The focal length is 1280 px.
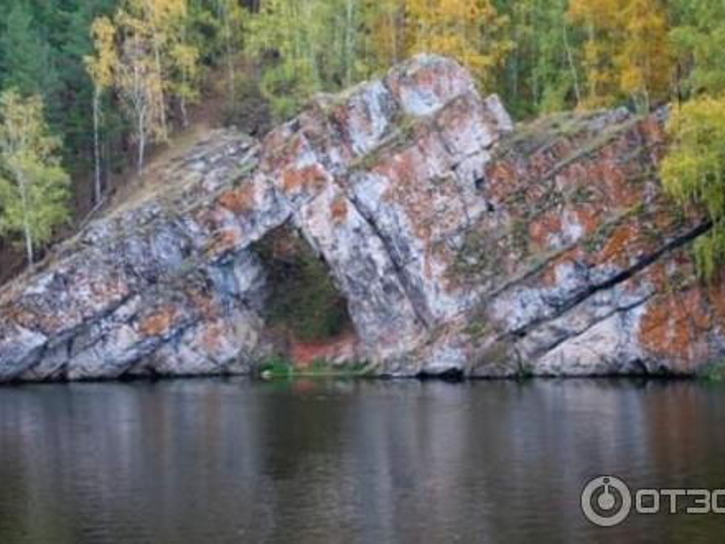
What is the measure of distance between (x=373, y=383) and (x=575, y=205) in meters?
15.3

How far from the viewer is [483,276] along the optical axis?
74808 millimetres

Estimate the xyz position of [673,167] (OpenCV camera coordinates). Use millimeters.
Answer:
(15930, -5368, 66137)

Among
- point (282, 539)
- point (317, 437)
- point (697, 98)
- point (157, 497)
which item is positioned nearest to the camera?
point (282, 539)

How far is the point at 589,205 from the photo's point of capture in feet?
238

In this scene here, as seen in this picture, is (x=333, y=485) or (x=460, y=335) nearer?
(x=333, y=485)

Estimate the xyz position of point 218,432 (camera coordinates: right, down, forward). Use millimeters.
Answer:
(-5621, 6264, 49852)

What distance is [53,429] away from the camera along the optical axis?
5263 centimetres

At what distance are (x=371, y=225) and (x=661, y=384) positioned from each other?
2144 centimetres

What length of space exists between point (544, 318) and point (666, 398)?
49.2ft

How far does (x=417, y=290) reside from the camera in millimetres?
76659

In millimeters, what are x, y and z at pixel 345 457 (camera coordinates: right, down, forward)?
(-573, 6130, 42373)

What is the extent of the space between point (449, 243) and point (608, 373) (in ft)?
42.0

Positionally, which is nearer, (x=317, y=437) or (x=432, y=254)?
(x=317, y=437)

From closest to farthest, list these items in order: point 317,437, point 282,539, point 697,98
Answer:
point 282,539 < point 317,437 < point 697,98

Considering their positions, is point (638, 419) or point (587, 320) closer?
point (638, 419)

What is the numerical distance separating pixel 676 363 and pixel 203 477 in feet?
118

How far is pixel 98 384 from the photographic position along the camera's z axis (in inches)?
3042

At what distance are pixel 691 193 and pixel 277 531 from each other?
44166mm

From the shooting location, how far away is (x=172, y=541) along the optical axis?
97.7 feet

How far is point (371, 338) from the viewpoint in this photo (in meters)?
78.7

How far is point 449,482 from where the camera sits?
1449 inches

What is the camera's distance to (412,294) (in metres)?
76.9
